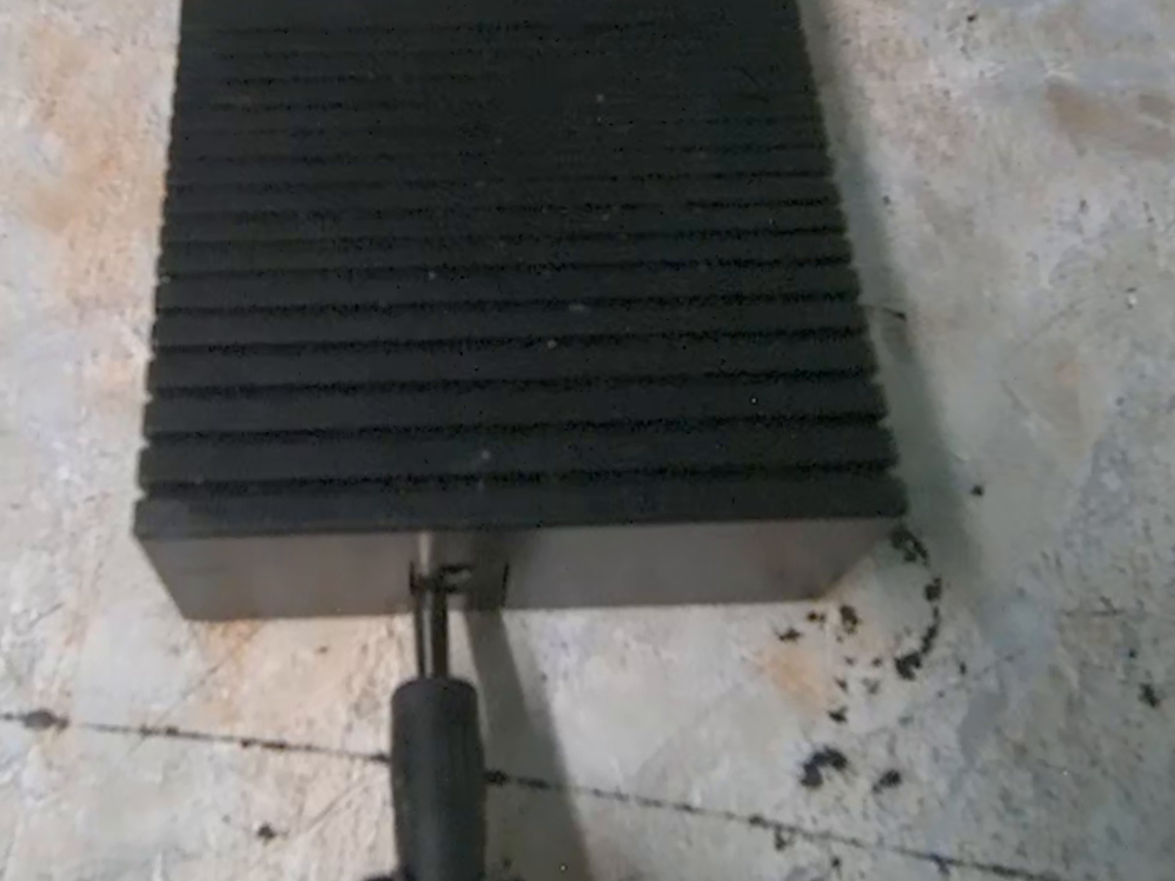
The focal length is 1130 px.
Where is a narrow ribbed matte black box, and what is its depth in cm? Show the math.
Position in the image: (501, 4)
Edges: (181, 17), (809, 60)
Size in the image = sqrt((809 - 181)^2 + (60 - 17)^2) = 629 px
Real size ≈ 6.5 cm
Depth = focal length * real size / size in the image = 1130 * 6.5 / 629 = 11.7 cm
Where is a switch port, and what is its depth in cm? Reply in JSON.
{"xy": [456, 584], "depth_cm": 10.7}
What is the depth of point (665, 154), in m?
0.111
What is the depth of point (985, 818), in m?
0.110
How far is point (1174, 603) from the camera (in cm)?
12.0
